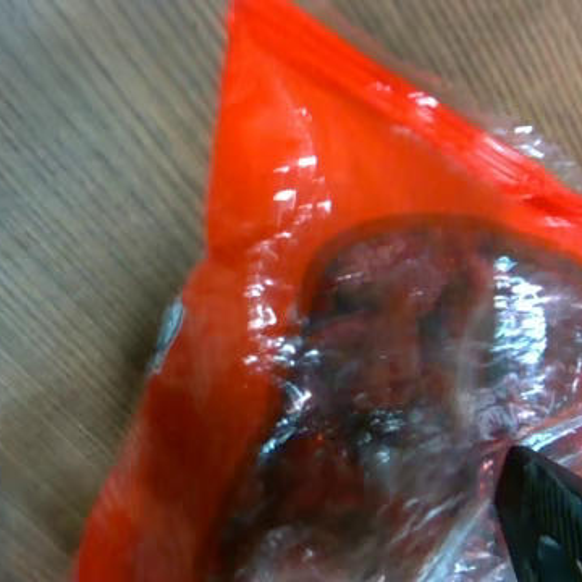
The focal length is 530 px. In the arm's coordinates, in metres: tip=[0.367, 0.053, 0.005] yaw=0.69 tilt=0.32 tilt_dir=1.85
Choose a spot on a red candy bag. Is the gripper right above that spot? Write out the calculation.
Red candy bag: pixel (440, 309)
Where the gripper would land: (227, 462)
Offset right in the image ≈ 0.043 m
Offset up in the image ≈ 0.028 m
Image right, in the arm's axes = (cos(yaw), sin(yaw)) = (cos(0.69), sin(0.69)) = (0.771, 0.637)
Image up, in the arm's axes = (-sin(yaw), cos(yaw)) = (-0.637, 0.771)
Move = offset right × image right + offset up × image up = 0.043 × (0.771, 0.637) + 0.028 × (-0.637, 0.771) = (0.015, 0.049) m
New position = tip + move = (0.367, 0.053) + (0.015, 0.049) = (0.382, 0.102) m
Length of the move = √(0.015² + 0.049²) = 0.051 m
Lined up (within 0.02 m)? 0.051 ≥ 0.02, so no
